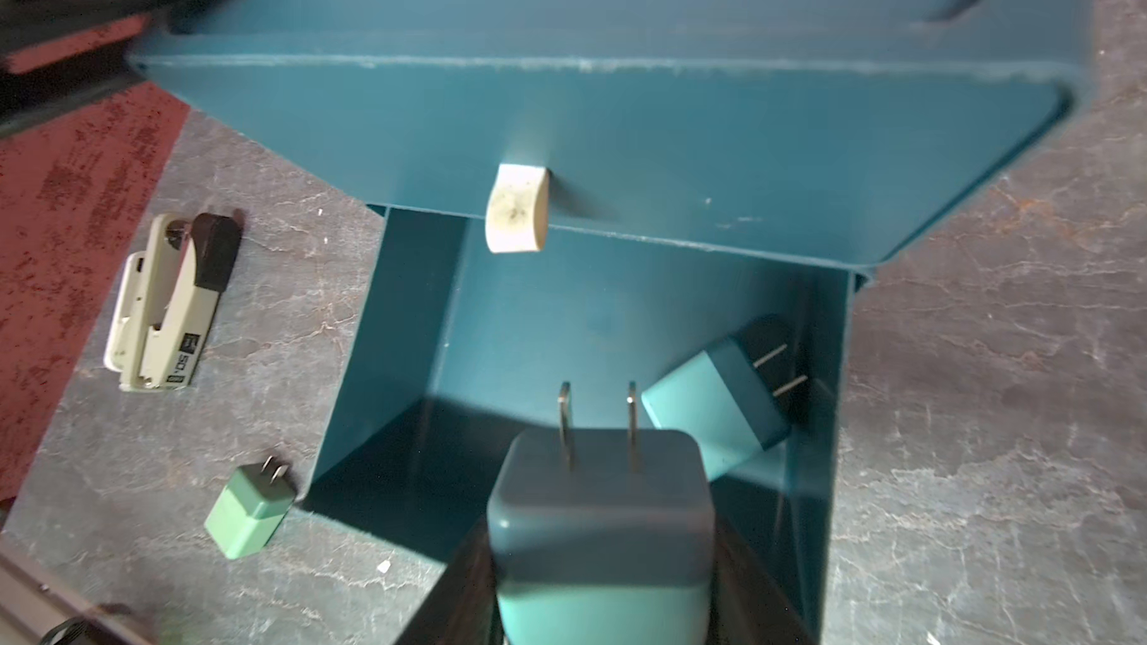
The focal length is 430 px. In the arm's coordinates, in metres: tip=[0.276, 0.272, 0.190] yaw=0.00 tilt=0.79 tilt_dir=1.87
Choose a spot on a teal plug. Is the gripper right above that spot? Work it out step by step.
Teal plug: at (600, 498)
Going straight down, the gripper lands at: (601, 541)
Gap right in the picture ≈ 0.007 m
Gap up in the picture ≈ 0.012 m
Picture right, in the arm's axes = (cos(yaw), sin(yaw)) = (cos(0.00), sin(0.00)) = (1.000, 0.000)
Picture up, in the arm's axes = (-sin(yaw), cos(yaw)) = (0.000, 1.000)
Move = gap right × picture right + gap up × picture up = 0.007 × (1.000, 0.000) + 0.012 × (0.000, 1.000) = (0.007, 0.012) m
Target = tip + move = (0.276, 0.272) + (0.007, 0.012) = (0.283, 0.284) m
Distance to move = √(0.007² + 0.012²) = 0.014 m
Lined up (within 0.02 m)? 0.014 < 0.02, so yes
